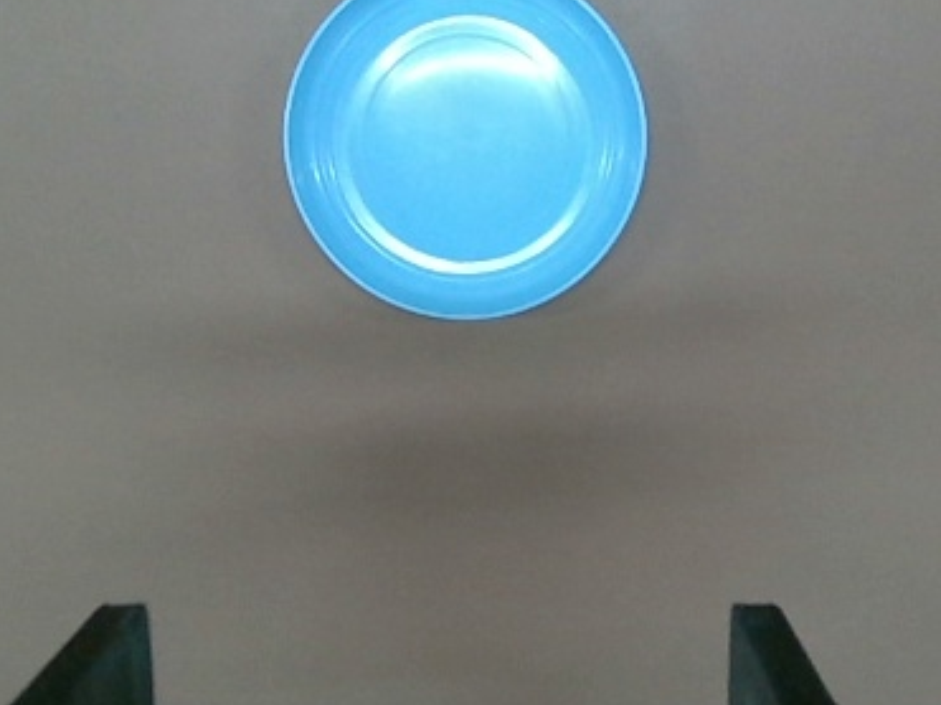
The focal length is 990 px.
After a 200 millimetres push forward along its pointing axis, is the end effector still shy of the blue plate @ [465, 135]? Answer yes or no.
yes
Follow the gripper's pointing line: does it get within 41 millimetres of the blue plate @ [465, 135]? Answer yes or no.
no
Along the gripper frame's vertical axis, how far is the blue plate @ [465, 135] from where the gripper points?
94 millimetres up
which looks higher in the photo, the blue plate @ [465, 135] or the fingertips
the blue plate @ [465, 135]
